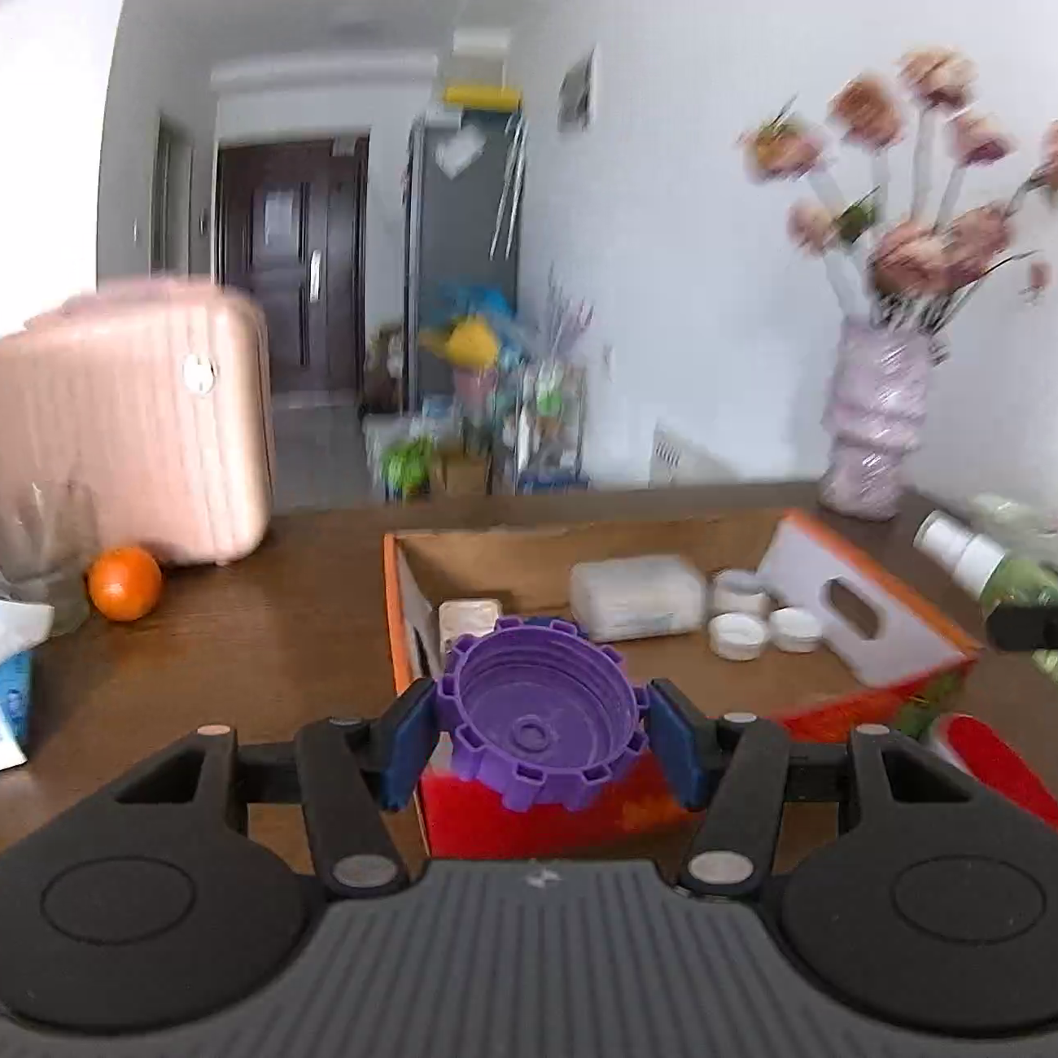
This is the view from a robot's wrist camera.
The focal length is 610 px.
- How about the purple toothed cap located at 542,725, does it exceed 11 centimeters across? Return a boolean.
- False
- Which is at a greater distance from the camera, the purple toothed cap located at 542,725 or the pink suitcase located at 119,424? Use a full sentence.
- As for the purple toothed cap located at 542,725 and the pink suitcase located at 119,424, the farther away is the pink suitcase.
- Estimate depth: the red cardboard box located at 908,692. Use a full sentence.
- The red cardboard box located at 908,692 appears at a camera distance of 27.9 centimeters.
